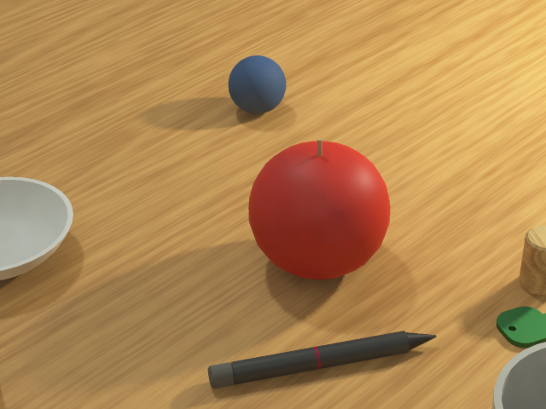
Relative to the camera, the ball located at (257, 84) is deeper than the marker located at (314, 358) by eighteen centimetres.
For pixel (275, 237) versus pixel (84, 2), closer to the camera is pixel (275, 237).
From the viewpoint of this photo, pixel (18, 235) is sixty-five centimetres away.
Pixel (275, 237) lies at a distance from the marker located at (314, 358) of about seven centimetres.
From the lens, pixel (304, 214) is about fifty-eight centimetres away.
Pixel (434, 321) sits fifty-nine centimetres from the camera.
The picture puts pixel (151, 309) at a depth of sixty centimetres.
